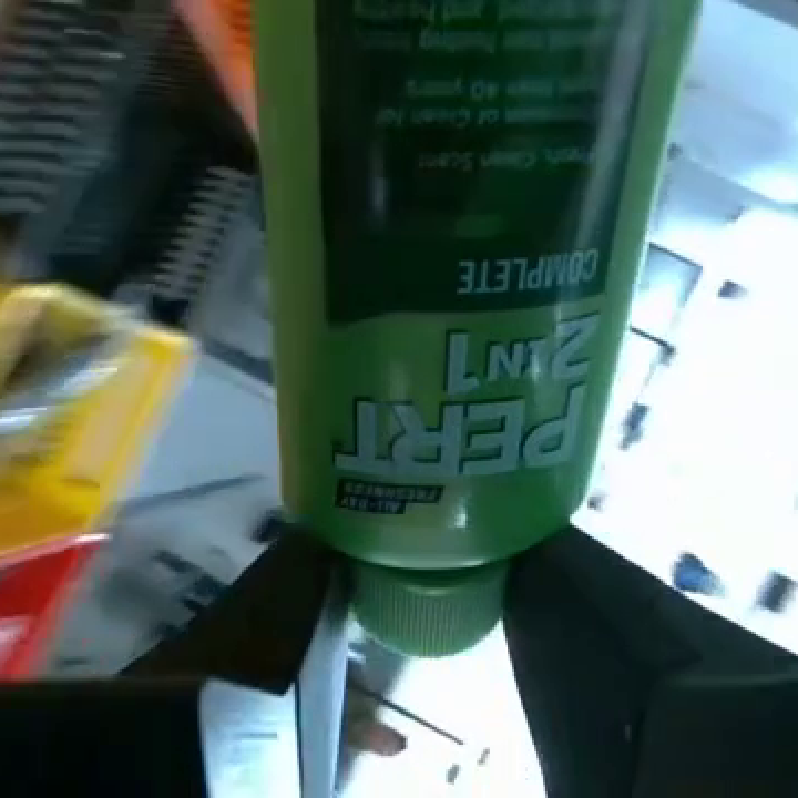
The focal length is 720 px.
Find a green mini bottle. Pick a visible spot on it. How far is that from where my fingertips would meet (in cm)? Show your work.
Where the fingertips would meet: pixel (432, 520), depth ≈ 10.9 cm
Green mini bottle: pixel (464, 114), depth ≈ 6.1 cm
Forward = object depth − fingertip depth = 6.1 − 10.9 = -4.8 cm
Right of the fingertips ≈ -0.2 cm
Down from the fingertips ≈ -4.3 cm
Distance = √(forward² + right² + down²) = √((-4.8)² + (-0.2)² + (-4.3)²) = 6.4 cm
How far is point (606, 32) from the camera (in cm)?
6.0
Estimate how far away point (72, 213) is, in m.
0.330
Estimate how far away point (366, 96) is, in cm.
6.2
